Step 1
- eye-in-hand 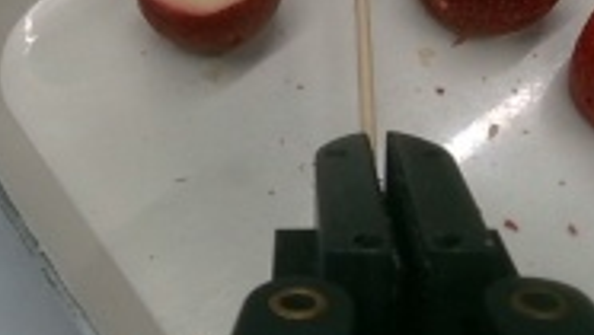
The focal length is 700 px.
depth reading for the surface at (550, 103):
5 inches
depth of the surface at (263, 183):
5 inches
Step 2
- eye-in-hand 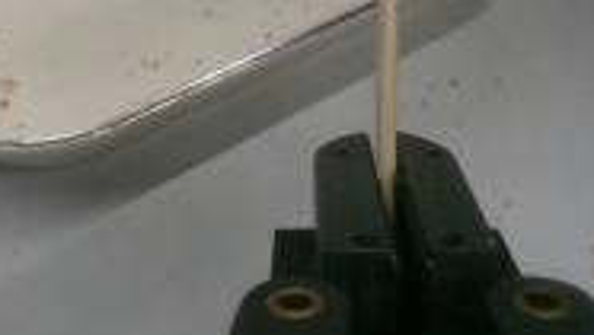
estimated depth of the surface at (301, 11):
6 inches
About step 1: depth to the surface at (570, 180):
5 inches
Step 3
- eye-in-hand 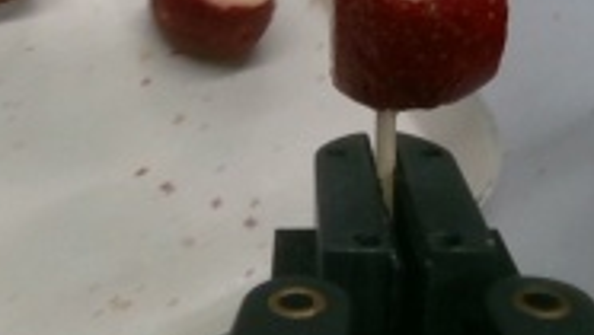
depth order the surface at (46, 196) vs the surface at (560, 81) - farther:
the surface at (560, 81)
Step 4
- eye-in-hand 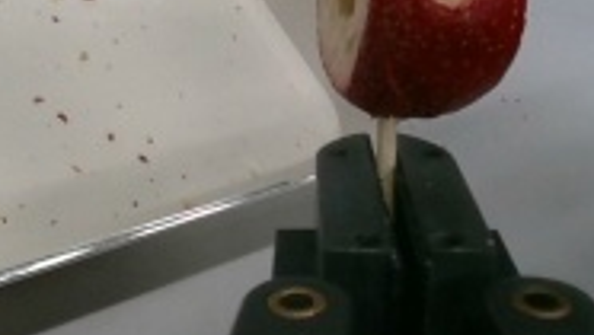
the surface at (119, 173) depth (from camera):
6 inches
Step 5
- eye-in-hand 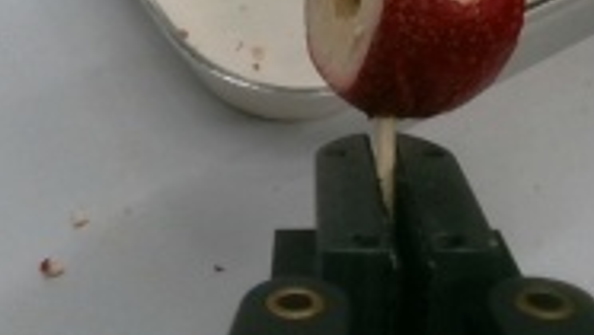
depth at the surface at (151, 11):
6 inches
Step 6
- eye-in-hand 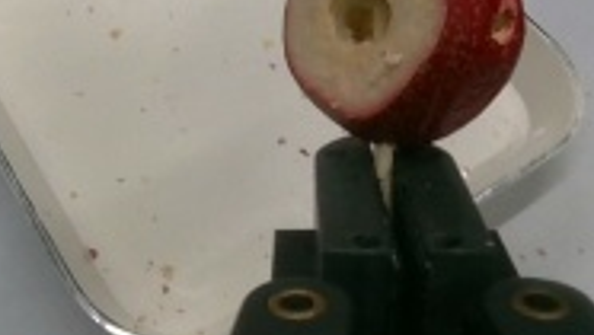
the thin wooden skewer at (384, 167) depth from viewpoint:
4 inches
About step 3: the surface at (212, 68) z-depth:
7 inches
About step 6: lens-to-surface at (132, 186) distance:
7 inches
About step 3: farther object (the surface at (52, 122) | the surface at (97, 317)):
the surface at (52, 122)
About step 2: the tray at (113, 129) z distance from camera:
5 inches
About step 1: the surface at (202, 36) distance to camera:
5 inches
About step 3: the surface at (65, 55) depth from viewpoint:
7 inches
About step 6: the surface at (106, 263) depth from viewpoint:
6 inches
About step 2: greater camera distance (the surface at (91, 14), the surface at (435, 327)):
the surface at (91, 14)
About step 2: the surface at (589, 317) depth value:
3 inches
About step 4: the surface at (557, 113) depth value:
9 inches
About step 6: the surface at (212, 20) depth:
8 inches
